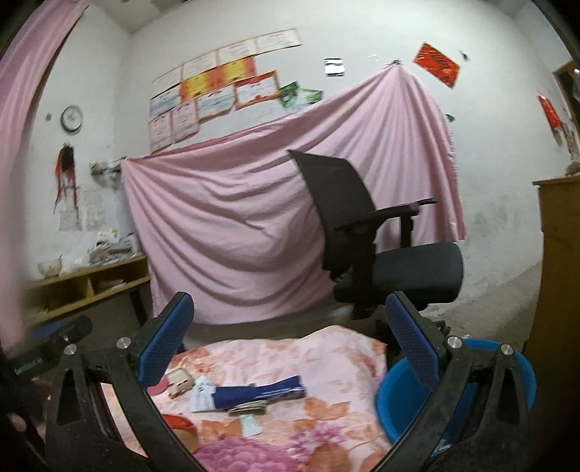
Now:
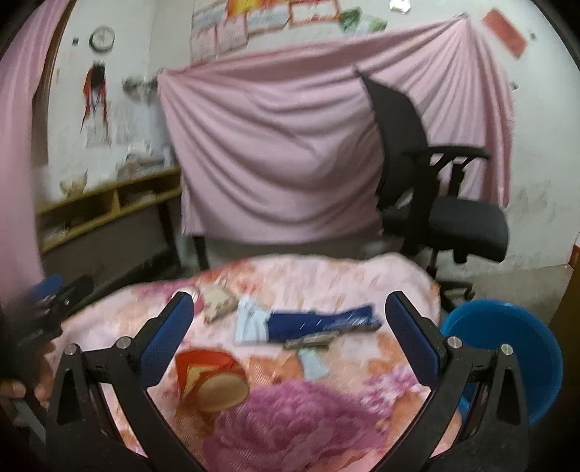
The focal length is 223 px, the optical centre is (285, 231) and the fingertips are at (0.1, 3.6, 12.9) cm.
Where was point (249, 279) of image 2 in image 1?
[205, 362]
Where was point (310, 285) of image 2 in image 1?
[253, 363]
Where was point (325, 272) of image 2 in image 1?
[265, 351]
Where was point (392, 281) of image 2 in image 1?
[322, 354]
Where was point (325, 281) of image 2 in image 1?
[266, 359]
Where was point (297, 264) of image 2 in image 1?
[243, 347]
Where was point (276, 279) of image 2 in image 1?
[226, 360]
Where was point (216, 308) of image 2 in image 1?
[178, 386]
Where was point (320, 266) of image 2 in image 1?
[262, 347]
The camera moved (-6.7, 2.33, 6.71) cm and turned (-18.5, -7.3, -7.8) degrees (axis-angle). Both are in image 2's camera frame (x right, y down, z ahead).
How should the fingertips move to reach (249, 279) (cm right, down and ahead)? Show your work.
Same point in image 1: (205, 362)
Lens distortion: too large to triangulate
Estimated depth ≈ 34.9 cm
Right of the camera ≈ -5.8 cm
Down from the camera ≈ 7.6 cm
From the fingertips = (right, down, depth) − fingertips = (-5.8, 7.6, 34.9) − (0.1, 3.6, 12.9) = (-5.9, 4.0, 22.0) cm
Between the fingers? no
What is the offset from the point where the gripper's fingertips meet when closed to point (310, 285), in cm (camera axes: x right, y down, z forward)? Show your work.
Same point in image 1: (253, 363)
Lens distortion: too large to triangulate
Estimated depth ≈ 31.5 cm
Right of the camera ≈ 3.6 cm
Down from the camera ≈ 7.8 cm
From the fingertips = (right, down, depth) − fingertips = (3.6, 7.8, 31.5) − (0.1, 3.6, 12.9) = (3.5, 4.2, 18.6) cm
Between the fingers? no
